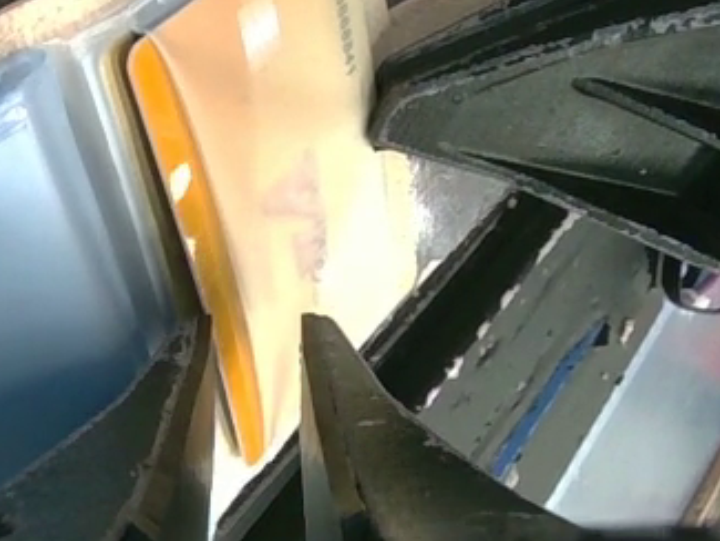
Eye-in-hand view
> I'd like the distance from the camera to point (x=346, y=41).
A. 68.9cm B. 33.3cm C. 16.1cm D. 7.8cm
C. 16.1cm
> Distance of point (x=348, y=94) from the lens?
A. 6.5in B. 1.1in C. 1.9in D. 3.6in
A. 6.5in
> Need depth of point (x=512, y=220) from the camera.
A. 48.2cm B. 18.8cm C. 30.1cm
C. 30.1cm
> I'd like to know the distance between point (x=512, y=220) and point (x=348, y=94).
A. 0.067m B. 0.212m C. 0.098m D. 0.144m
D. 0.144m
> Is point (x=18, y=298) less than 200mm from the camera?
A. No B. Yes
B. Yes
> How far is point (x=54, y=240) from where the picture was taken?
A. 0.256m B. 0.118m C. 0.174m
B. 0.118m
